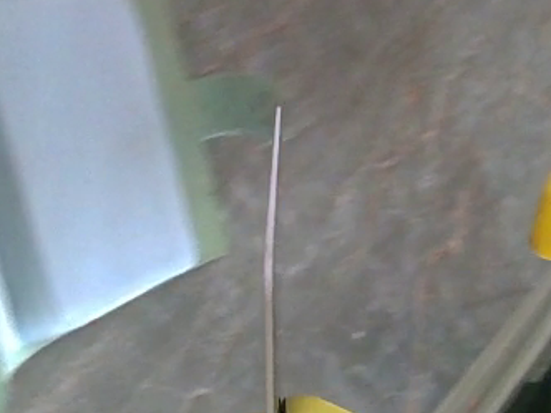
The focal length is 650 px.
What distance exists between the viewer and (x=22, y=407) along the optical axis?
0.630 ft

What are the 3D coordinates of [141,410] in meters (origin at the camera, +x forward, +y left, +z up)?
(0.222, 0.045, -0.069)

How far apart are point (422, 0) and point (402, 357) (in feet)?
0.62

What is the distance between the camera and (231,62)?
0.25m

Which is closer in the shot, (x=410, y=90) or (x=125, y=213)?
(x=125, y=213)

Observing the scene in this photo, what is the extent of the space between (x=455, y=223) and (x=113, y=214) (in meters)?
0.23

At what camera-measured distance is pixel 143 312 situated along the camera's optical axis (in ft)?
0.73

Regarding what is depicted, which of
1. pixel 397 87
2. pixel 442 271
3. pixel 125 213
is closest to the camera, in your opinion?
pixel 125 213

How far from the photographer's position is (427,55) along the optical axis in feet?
1.15

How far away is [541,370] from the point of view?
18.00 inches

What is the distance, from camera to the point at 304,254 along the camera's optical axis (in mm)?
280

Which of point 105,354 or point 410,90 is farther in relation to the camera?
point 410,90

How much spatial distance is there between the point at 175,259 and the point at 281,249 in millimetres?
61

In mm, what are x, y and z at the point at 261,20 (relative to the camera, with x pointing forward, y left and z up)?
(261, 6, 75)

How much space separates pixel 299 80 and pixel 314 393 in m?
0.14

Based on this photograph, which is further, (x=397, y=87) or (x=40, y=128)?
(x=397, y=87)

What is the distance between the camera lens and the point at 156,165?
214 millimetres

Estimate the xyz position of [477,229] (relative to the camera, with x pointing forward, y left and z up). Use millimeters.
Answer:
(389, -120, -14)

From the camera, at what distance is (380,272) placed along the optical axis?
32.1cm

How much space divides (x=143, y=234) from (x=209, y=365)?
0.206 feet

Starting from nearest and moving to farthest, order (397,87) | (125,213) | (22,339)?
(22,339) → (125,213) → (397,87)

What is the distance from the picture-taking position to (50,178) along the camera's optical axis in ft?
0.62

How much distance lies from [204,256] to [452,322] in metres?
0.19
